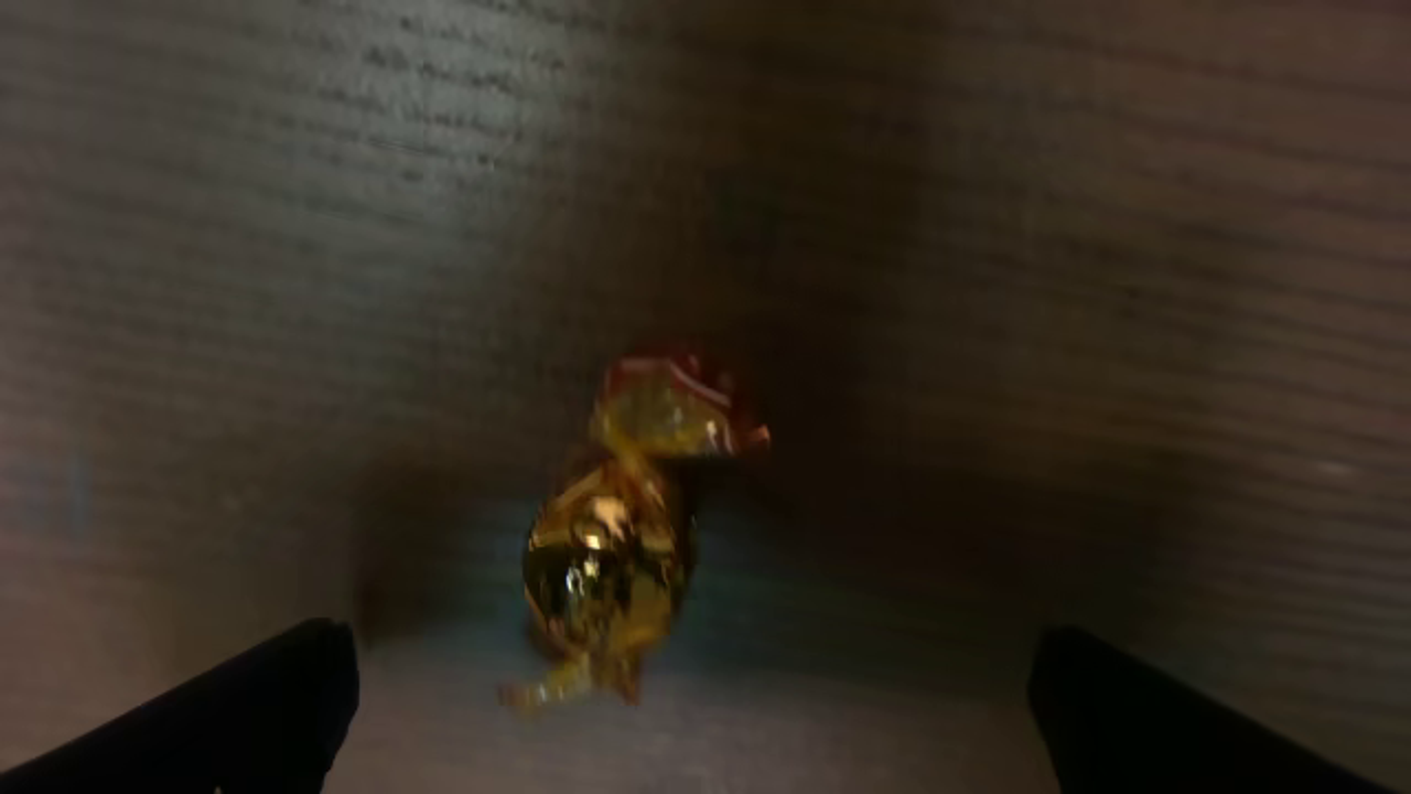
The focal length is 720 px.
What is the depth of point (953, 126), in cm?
8.2
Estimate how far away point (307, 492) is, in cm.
9.8
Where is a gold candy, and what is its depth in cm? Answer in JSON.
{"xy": [611, 559], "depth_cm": 8.2}
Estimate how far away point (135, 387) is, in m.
0.09
